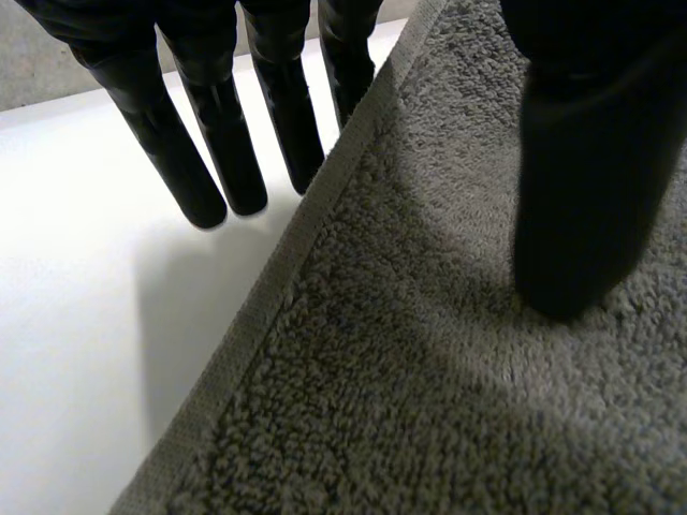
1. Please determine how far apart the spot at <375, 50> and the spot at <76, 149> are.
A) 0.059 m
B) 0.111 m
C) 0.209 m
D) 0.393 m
D
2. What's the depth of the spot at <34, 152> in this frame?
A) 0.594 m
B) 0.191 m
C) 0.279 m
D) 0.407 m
D
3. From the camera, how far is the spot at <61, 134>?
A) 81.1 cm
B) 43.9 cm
B
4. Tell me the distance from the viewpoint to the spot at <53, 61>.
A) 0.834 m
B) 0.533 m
B
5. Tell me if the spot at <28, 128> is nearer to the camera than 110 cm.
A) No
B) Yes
B
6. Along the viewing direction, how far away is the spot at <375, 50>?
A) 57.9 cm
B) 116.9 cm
A
